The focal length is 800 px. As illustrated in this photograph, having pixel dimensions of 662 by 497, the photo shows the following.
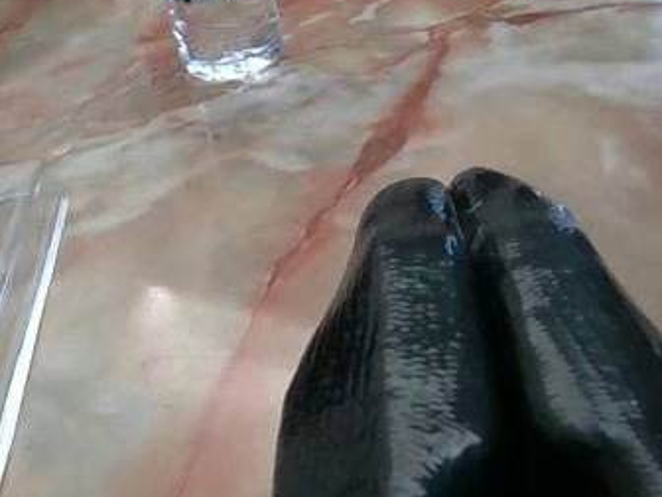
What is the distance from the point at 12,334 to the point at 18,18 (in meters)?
0.38

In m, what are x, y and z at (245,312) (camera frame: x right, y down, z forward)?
(-0.025, 0.019, 0.239)

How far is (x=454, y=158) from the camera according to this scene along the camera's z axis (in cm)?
29.2

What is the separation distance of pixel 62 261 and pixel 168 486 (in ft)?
0.39

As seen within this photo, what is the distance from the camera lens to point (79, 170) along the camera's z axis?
33.9 centimetres

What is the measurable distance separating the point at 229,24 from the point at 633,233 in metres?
0.22

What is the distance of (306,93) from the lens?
36.3 cm

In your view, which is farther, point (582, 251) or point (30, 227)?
point (30, 227)

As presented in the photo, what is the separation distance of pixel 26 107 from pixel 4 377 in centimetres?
21.6

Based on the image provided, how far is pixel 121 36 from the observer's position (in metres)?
0.48

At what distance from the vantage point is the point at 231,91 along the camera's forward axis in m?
0.38

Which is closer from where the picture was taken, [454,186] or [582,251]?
[582,251]

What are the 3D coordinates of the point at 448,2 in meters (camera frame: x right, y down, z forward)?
(0.064, -0.133, 0.435)

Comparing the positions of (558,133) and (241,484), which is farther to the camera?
(558,133)

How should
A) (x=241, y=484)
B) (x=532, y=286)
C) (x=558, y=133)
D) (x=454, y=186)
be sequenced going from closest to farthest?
(x=532, y=286)
(x=454, y=186)
(x=241, y=484)
(x=558, y=133)

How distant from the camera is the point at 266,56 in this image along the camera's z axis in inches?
15.36

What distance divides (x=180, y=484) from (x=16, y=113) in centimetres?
27.7

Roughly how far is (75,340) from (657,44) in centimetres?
26.7

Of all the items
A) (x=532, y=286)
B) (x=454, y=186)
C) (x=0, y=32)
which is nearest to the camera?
(x=532, y=286)

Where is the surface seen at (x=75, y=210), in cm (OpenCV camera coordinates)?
(-9.6, -1.4, 31.0)

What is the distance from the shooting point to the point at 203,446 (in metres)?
0.20

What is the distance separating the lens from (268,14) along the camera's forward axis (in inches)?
15.07

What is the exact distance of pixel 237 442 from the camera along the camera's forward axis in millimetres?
197
